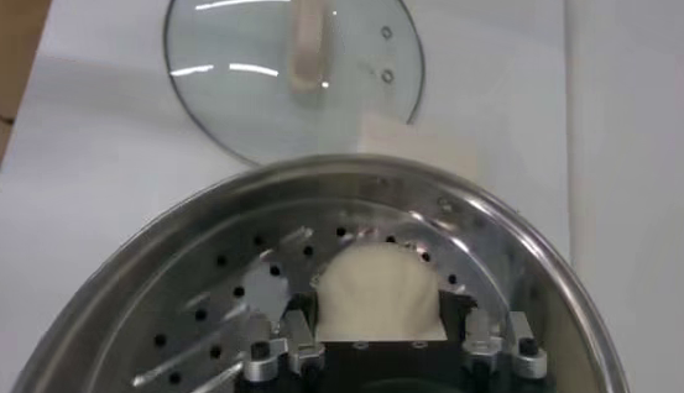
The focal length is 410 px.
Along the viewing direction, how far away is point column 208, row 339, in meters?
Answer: 0.244
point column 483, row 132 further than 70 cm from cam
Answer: no
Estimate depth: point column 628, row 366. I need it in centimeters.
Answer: 43.4
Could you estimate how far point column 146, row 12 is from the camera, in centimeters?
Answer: 43.8
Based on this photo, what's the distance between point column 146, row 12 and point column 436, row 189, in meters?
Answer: 0.381
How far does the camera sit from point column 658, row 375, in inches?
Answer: 17.2
